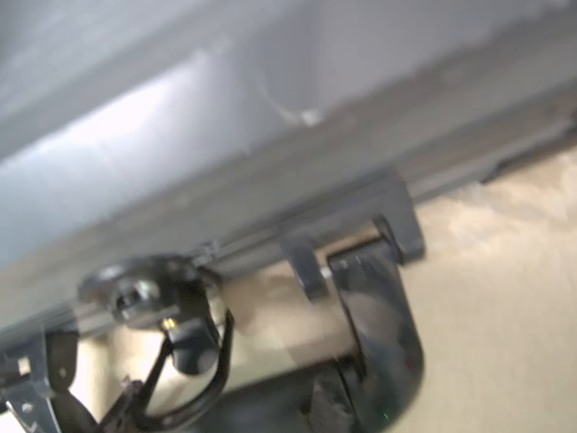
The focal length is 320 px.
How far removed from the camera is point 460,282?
0.132 meters

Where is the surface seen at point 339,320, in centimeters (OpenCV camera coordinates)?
(1.9, 3.8, 13.2)

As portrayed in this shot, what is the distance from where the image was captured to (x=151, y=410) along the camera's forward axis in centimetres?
12.7

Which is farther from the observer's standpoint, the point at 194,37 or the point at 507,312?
the point at 507,312

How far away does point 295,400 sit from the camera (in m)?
0.109

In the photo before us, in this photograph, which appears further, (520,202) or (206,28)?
(520,202)

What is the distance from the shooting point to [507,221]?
0.137 meters

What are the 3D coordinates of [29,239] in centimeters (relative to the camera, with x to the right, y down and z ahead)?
(-4.2, 0.3, 4.5)

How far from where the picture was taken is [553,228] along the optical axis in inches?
5.32

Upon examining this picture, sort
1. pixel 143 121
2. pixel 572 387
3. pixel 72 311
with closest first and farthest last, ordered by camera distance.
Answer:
pixel 143 121, pixel 72 311, pixel 572 387

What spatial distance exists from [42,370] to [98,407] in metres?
0.049

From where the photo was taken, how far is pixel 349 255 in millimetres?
96

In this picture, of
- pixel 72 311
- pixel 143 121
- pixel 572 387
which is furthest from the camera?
pixel 572 387

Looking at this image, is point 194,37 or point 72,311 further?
point 72,311

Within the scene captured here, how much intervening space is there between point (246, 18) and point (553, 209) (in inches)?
5.40

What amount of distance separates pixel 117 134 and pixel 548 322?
14.6 cm

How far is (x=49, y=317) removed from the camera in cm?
8.2

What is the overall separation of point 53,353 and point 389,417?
11.4cm

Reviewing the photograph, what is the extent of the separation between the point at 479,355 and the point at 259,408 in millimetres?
79

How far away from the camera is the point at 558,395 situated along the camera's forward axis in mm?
121

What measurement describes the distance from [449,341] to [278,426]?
0.221 ft

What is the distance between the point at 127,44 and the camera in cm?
4.5

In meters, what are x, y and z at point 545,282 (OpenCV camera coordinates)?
(0.087, 0.022, 0.130)
